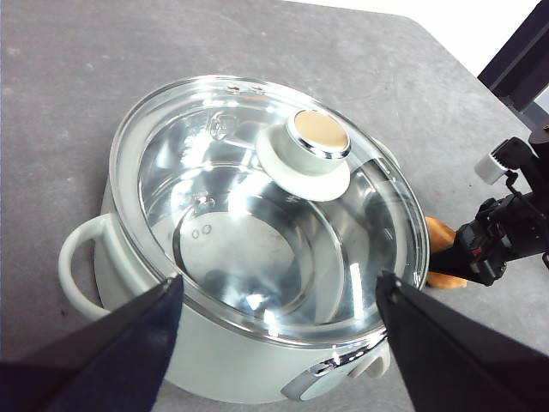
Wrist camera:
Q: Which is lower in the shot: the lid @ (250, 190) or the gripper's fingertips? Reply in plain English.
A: The gripper's fingertips are lower in the shot.
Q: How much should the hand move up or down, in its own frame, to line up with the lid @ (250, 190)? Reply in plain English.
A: For the arm to point straight at the lid @ (250, 190), its up/down shift in the gripper's frame is 48 millimeters down.
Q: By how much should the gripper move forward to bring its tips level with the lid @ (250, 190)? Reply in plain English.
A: The remaining forward travel before the fingers are even with the lid @ (250, 190) is 249 millimeters.
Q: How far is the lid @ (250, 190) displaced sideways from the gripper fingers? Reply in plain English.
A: To be in line with the lid @ (250, 190), the fingertips should slide 30 millimeters to the left.
